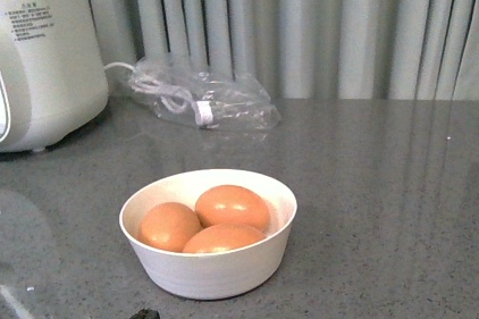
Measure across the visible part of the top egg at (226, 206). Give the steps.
True size ~ 5.4 cm
Edges: (195, 204), (268, 209)
Size in pixels = sqrt((268 - 195)**2 + (209 - 204)**2) = 73 px
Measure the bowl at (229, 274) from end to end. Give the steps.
True size ~ 10.4 cm
Edges: (125, 234), (288, 234)
Size in pixels = 288 - 125 = 163 px
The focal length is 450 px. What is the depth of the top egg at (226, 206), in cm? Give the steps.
Depth = focal length * true size / size in pixels = 450 * 5.4 / 73 = 33.3 cm
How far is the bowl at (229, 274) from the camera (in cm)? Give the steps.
Depth = focal length * true size / size in pixels = 450 * 10.4 / 163 = 28.7 cm
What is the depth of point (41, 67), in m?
0.454
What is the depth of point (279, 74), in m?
0.718
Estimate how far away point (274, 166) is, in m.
0.486
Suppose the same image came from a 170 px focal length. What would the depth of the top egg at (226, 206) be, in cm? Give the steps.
Depth = focal length * true size / size in pixels = 170 * 5.4 / 73 = 12.6 cm
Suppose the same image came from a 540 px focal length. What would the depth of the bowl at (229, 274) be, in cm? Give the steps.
Depth = focal length * true size / size in pixels = 540 * 10.4 / 163 = 34.5 cm
